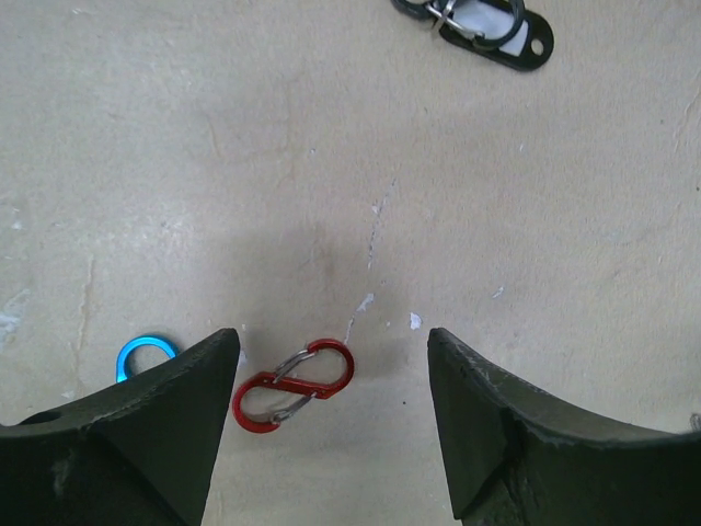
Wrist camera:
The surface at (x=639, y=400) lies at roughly eight inches from the camera.
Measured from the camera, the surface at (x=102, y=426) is three inches away.
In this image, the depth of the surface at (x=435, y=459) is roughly seven inches.
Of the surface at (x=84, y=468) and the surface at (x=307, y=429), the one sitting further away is the surface at (x=307, y=429).
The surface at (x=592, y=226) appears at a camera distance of seven inches.
